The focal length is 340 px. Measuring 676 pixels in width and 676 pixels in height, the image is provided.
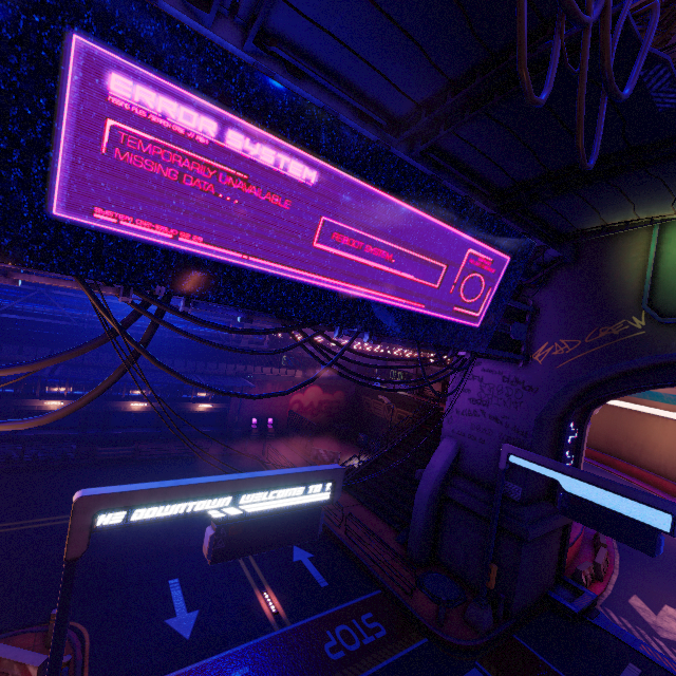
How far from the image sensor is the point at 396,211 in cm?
857

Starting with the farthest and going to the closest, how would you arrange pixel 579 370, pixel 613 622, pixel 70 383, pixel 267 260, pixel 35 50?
pixel 70 383, pixel 613 622, pixel 579 370, pixel 267 260, pixel 35 50

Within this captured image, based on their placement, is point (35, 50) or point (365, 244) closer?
point (35, 50)

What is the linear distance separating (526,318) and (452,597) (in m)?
12.6

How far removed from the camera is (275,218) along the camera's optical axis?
714 centimetres

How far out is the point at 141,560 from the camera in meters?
14.3

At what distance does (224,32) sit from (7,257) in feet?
16.9

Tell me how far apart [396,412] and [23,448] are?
2847 cm

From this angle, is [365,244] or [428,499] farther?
[428,499]

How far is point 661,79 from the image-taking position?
579cm

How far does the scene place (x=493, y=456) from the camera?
629 inches

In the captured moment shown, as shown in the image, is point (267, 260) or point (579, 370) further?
point (579, 370)

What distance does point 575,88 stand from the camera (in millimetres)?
6312

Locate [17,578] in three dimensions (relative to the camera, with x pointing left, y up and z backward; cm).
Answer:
(1181, -885, -1245)

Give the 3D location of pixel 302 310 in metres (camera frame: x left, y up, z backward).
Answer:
(0.87, 0.69, -8.33)

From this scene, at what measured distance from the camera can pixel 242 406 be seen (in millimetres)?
31125

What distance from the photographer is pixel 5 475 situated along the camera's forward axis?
1908 cm

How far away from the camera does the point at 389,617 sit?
1339cm

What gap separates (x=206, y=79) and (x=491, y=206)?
27.6ft

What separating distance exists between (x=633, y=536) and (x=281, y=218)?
530 inches

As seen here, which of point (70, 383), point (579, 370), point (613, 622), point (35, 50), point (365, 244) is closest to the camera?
point (35, 50)

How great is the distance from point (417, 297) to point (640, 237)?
9574 mm

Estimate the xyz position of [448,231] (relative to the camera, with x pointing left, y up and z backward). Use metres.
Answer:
(-3.17, 3.04, -9.70)
